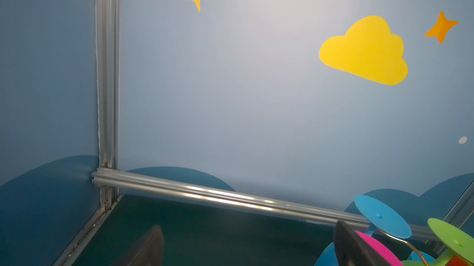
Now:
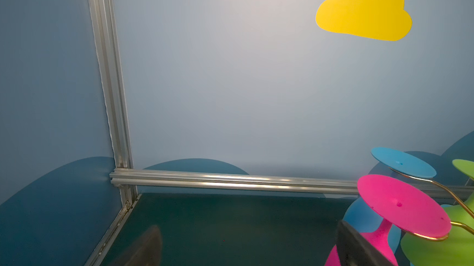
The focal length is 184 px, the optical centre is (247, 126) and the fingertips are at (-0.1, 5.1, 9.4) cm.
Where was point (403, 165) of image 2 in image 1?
[382, 219]
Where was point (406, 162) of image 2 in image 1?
[385, 216]
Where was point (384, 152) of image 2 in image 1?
[366, 202]
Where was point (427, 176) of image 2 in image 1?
[402, 236]
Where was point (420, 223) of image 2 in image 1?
out of view
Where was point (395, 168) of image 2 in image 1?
[373, 223]
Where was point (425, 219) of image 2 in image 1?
out of view
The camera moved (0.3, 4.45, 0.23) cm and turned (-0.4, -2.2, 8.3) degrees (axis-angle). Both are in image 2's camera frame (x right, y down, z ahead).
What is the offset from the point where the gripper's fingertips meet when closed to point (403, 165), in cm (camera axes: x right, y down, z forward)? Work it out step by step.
Same point in image 1: (382, 219)
Lens distortion: small, but non-square pixels can throw off triangulation
Depth by eye ~ 24.5 cm
Right of the camera ~ 20.9 cm
Down from the camera ~ 4.7 cm
Offset = (right, down, depth) - fingertips = (20.9, 4.7, 24.5) - (-0.1, 5.1, 9.4) = (21.0, -0.4, 15.1) cm
Between the fingers? no
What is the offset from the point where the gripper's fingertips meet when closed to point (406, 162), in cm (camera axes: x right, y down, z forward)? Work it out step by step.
Same point in image 1: (385, 216)
Lens distortion: small, but non-square pixels can throw off triangulation
Depth by eye ~ 25.0 cm
Right of the camera ~ 21.6 cm
Down from the camera ~ 4.5 cm
Offset = (right, down, depth) - fingertips = (21.6, 4.5, 25.0) - (-0.1, 5.1, 9.4) = (21.7, -0.6, 15.6) cm
Between the fingers? no
